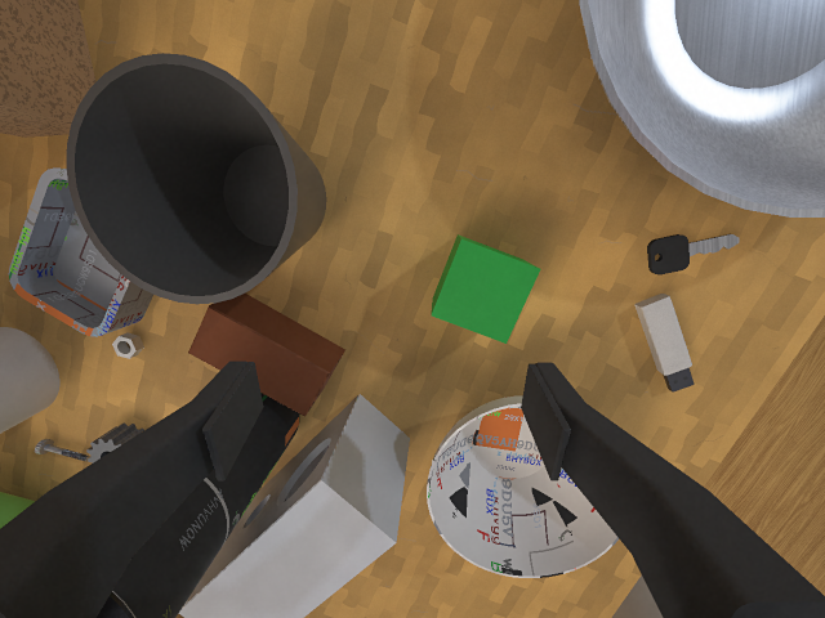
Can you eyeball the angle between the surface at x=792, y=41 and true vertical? approximately 90°
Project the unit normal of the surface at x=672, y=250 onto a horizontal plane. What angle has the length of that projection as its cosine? approximately 90°
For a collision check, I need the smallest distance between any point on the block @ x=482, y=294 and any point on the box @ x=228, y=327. approximately 6cm
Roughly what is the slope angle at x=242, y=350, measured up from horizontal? approximately 0°
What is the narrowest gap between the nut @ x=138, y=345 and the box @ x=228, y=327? approximately 5cm
